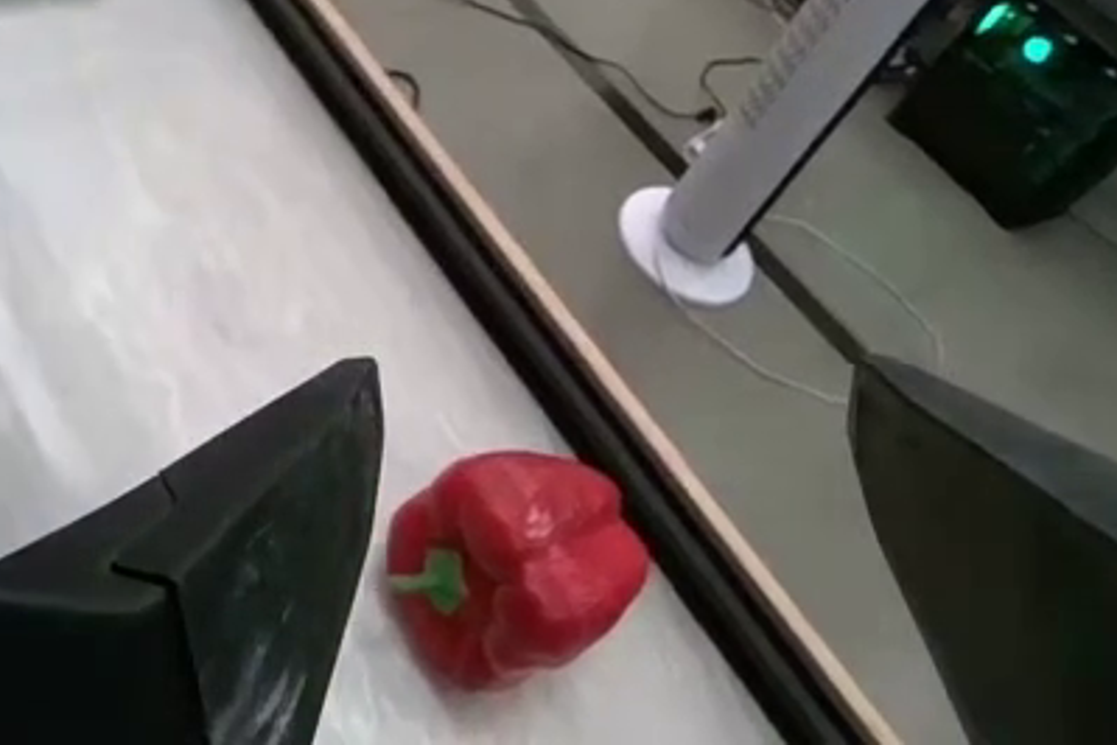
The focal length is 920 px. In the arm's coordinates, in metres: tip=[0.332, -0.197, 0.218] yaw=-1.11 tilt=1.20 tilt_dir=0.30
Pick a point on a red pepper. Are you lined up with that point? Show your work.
Red pepper: pixel (516, 558)
Where the gripper would land, going straight down: below the image
Gap right in the image: about 0.048 m
Gap up in the image: about 0.069 m
Image right, in the arm's axes = (cos(yaw), sin(yaw)) = (cos(-1.11), sin(-1.11)) = (0.445, -0.896)
Image up, in the arm's axes = (-sin(yaw), cos(yaw)) = (0.896, 0.445)
Move = gap right * image right + gap up * image up = 0.048 * (0.445, -0.896) + 0.069 * (0.896, 0.445) = (0.083, -0.012) m
Goal = tip + move = (0.332, -0.197) + (0.083, -0.012) = (0.415, -0.209) m
Length of the move = sqrt(0.083^2 + (-0.012)^2) = 0.084 m
Lined up (within 0.02 m)? 0.084 >= 0.02, so no
